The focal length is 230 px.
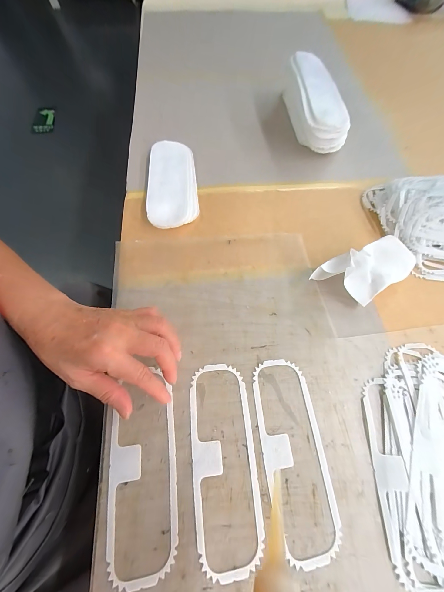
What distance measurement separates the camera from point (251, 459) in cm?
25.7

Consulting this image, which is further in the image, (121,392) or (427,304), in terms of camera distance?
(427,304)

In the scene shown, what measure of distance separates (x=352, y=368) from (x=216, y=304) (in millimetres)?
197

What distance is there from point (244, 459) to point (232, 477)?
0.84 inches

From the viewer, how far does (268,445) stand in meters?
0.262

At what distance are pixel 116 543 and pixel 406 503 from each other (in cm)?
29.6

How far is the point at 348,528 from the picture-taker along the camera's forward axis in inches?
9.26

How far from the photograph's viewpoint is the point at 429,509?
9.38 inches

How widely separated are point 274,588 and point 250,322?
0.228 metres

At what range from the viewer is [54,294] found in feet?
0.787

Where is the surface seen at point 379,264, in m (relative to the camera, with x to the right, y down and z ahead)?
(0.214, -0.043, 0.314)

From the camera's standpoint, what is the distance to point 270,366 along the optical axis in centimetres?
29.6

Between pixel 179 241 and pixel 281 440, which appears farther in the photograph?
pixel 179 241

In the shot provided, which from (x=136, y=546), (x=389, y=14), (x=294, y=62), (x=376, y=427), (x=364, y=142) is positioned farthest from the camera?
(x=389, y=14)

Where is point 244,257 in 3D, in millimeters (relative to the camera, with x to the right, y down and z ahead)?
(35, -59, 357)

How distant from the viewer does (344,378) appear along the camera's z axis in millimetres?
294

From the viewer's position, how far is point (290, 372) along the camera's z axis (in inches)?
11.61

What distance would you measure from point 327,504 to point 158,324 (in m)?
0.261

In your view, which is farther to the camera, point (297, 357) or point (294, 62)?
point (294, 62)

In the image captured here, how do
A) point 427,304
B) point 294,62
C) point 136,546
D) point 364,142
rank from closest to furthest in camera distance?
point 136,546
point 427,304
point 294,62
point 364,142

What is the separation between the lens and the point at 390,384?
0.288 meters

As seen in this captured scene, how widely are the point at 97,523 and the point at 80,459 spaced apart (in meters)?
0.119

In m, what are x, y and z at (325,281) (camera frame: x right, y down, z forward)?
(0.156, -0.022, 0.346)
